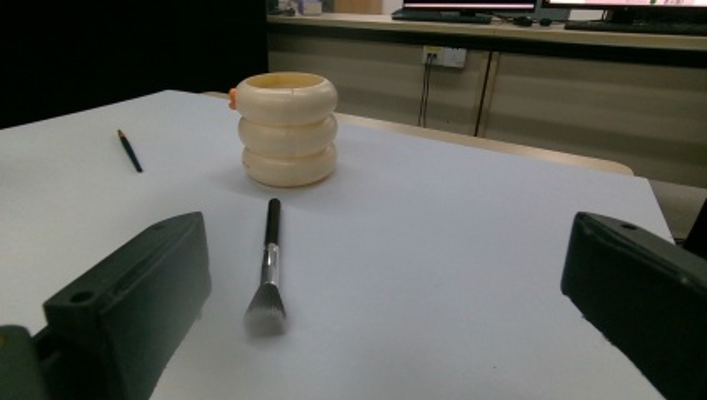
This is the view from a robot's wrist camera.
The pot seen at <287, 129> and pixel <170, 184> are 14.3 cm apart.
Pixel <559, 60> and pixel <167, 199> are 147.9 cm apart.
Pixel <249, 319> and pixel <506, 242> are 20.8 cm apart.
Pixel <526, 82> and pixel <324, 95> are 135.2 cm apart.
